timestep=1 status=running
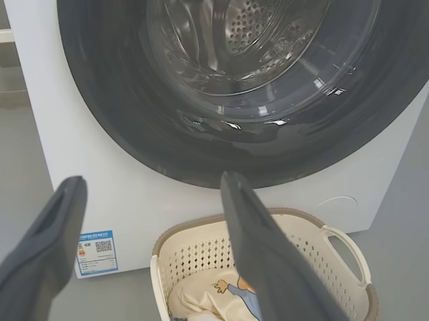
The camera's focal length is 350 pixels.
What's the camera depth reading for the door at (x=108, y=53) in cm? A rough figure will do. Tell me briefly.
About 36 cm from the camera.
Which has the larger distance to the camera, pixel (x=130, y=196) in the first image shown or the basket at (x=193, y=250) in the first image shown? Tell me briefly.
Looks like the basket at (x=193, y=250) in the first image shown.
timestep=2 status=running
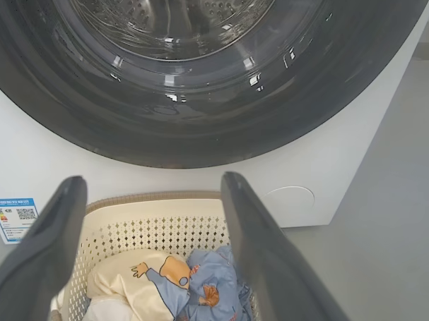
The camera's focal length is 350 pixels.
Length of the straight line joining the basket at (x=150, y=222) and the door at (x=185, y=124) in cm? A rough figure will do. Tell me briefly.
It's about 21 cm.
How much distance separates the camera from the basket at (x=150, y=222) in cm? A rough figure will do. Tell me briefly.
I'd say 56 cm.
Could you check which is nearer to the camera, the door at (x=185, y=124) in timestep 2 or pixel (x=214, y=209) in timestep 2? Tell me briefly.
The nearer one is the door at (x=185, y=124) in timestep 2.
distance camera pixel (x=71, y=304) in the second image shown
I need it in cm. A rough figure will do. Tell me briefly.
That's 44 cm.
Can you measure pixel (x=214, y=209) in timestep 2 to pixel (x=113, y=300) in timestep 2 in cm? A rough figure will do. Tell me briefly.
approx 20 cm
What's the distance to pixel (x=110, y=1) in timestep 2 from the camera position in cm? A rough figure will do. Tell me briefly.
Around 38 cm.
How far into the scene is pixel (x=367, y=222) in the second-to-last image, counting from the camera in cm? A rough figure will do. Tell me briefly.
76 cm, roughly.
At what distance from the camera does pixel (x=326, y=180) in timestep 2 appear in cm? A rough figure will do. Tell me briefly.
Somewhere near 60 cm.
